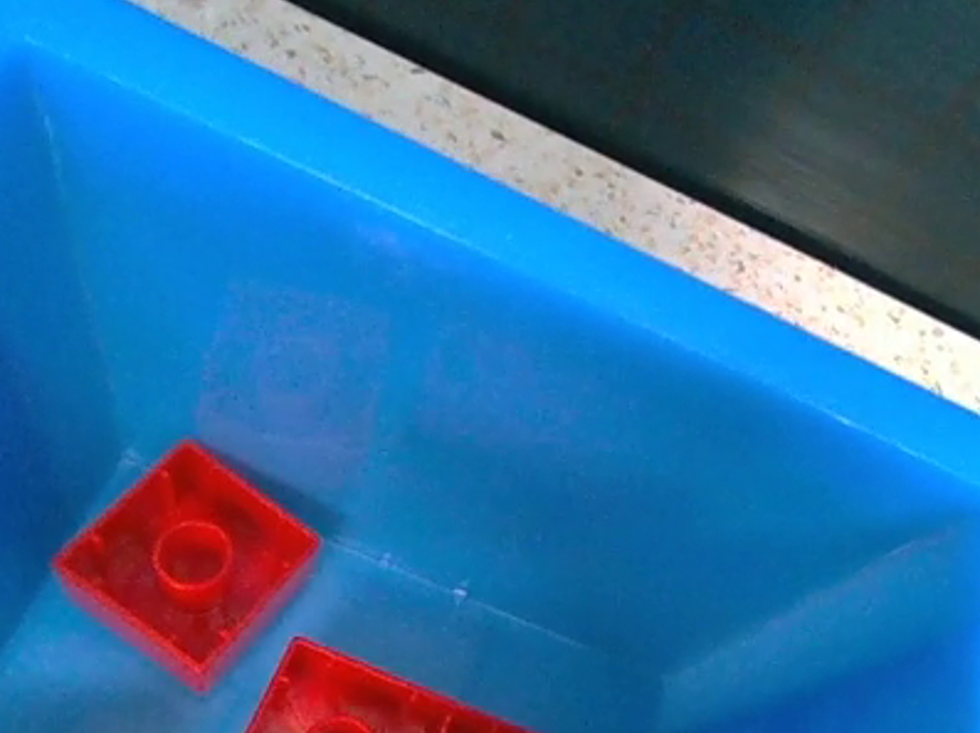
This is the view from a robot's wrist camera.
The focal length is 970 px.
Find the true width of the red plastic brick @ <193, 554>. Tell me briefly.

I'd put it at 3.3 centimetres.

